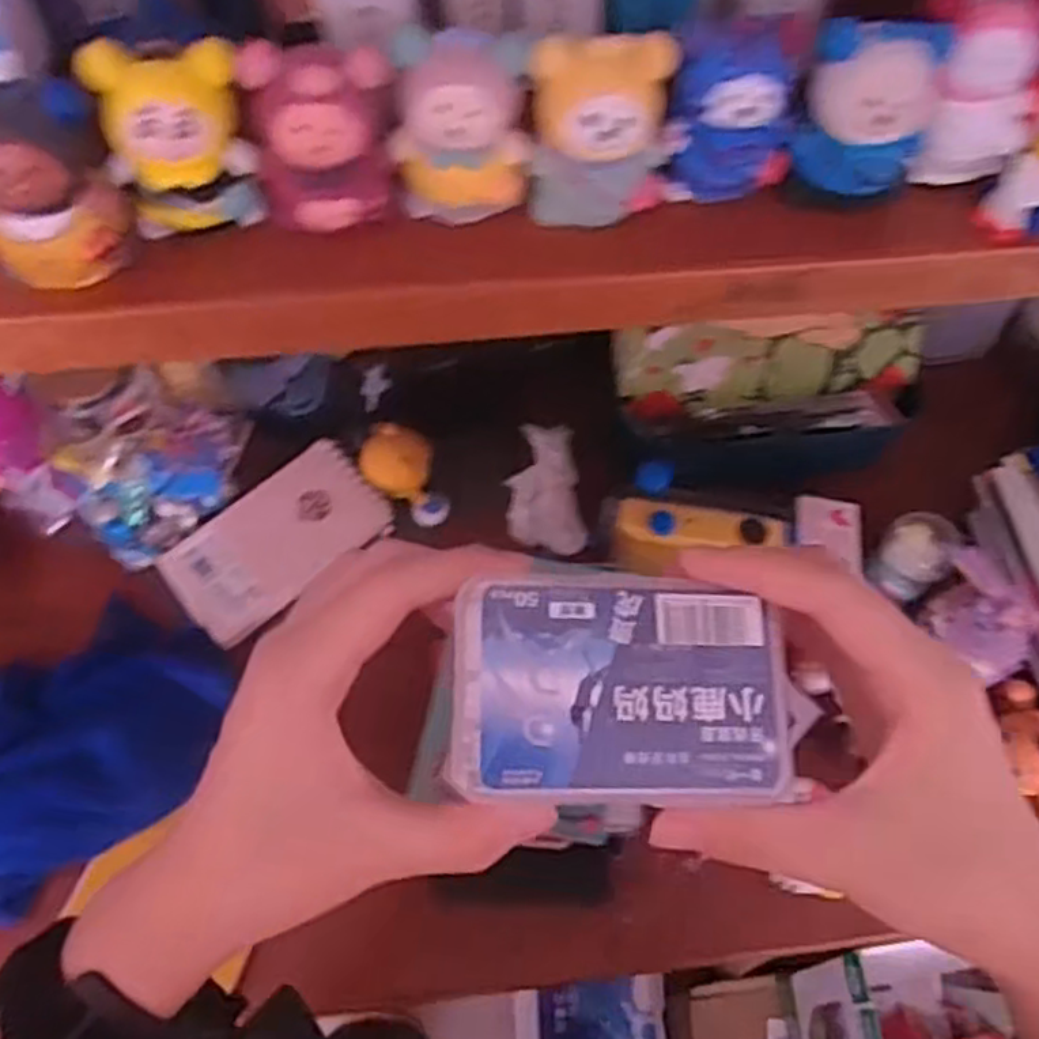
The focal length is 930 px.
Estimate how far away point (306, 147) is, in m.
0.243
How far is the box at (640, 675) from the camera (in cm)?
24.7
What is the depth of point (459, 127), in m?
0.253
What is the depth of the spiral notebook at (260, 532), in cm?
59.0
